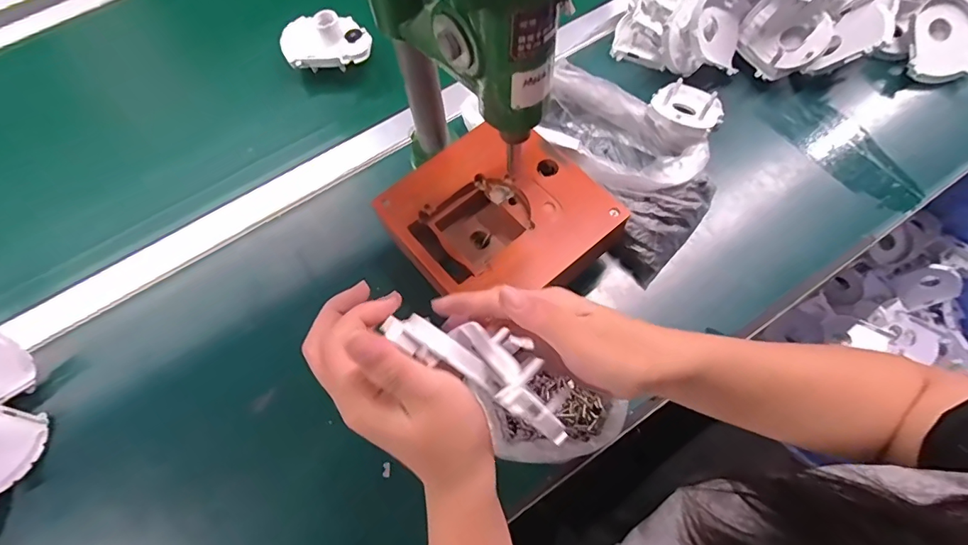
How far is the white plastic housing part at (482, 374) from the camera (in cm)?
25.5
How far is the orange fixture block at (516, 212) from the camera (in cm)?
41.5
